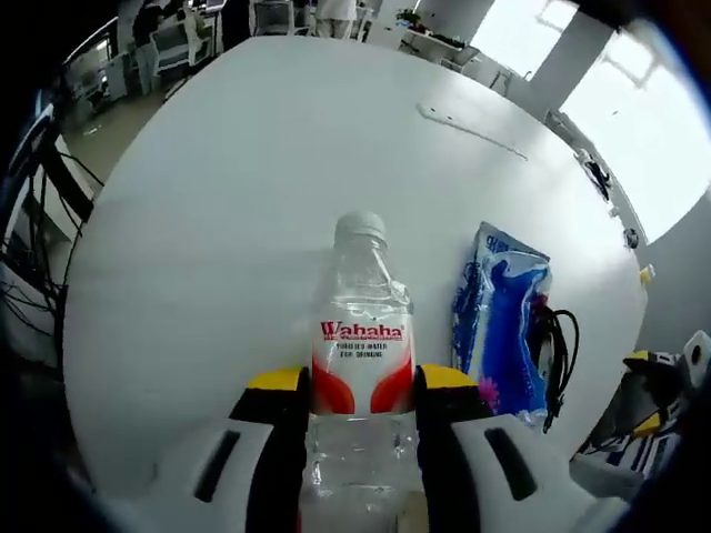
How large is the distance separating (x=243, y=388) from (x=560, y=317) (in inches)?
13.39

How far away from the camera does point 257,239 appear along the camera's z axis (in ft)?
0.54

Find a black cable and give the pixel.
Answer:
(552, 344)

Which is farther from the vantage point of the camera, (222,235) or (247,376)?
(222,235)

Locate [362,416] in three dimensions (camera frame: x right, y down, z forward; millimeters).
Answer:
(0, 57, 75)

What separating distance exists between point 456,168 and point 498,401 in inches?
10.55

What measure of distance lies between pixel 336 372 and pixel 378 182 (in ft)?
0.61

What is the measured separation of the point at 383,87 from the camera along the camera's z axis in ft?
1.14

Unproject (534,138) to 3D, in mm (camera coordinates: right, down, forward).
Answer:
(583, -427, 542)

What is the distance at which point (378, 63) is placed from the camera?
430 mm

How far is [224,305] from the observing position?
13.7cm

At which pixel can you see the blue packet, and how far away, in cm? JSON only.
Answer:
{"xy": [502, 322], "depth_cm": 15.4}

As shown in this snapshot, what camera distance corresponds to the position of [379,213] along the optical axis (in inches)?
7.93

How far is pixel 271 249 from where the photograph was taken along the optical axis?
0.16 metres

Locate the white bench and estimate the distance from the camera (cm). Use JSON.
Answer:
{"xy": [222, 222], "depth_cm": 16.1}

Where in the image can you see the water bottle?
(361, 333)

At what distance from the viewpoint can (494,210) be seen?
255 millimetres

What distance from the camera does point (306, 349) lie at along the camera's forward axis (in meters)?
0.14

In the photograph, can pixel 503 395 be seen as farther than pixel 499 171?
No

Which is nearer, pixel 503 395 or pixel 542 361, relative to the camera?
pixel 503 395

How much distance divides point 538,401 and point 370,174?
0.25 m
